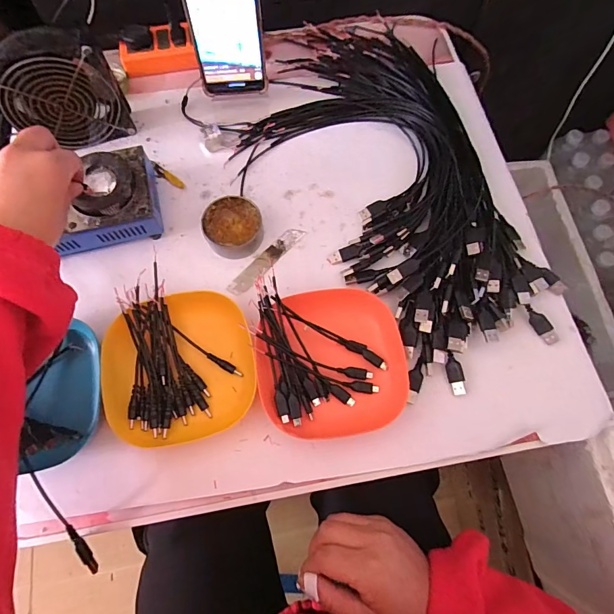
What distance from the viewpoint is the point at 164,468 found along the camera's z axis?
35.8 cm

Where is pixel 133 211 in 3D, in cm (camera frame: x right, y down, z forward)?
(-18.0, -9.8, 40.2)

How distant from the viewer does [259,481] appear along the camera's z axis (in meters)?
0.357

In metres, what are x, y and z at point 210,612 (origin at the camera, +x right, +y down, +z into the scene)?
(-0.101, 0.322, 0.409)

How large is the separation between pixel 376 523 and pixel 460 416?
12.8cm

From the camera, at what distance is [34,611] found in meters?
0.752

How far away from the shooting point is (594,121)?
82.8cm

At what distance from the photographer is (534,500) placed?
1.687 feet

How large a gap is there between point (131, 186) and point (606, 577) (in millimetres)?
637

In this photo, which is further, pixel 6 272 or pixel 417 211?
pixel 417 211

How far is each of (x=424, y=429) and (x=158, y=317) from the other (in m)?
0.281

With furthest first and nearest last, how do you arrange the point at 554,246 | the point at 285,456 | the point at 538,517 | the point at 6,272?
the point at 554,246, the point at 538,517, the point at 285,456, the point at 6,272

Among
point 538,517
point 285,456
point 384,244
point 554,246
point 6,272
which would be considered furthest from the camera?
point 554,246

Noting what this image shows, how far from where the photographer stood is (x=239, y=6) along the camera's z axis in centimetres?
40.7

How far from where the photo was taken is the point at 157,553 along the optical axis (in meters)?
0.404

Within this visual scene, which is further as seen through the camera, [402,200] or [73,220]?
[402,200]

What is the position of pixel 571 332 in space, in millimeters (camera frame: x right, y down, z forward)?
(276, 26, 405)

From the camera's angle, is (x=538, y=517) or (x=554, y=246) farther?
(x=554, y=246)

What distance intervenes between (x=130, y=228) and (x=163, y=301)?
97 millimetres

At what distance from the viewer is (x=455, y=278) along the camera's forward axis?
1.270ft

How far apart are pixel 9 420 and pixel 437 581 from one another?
34.3 cm

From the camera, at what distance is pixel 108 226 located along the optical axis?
0.402m

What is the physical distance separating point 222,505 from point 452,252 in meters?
0.329
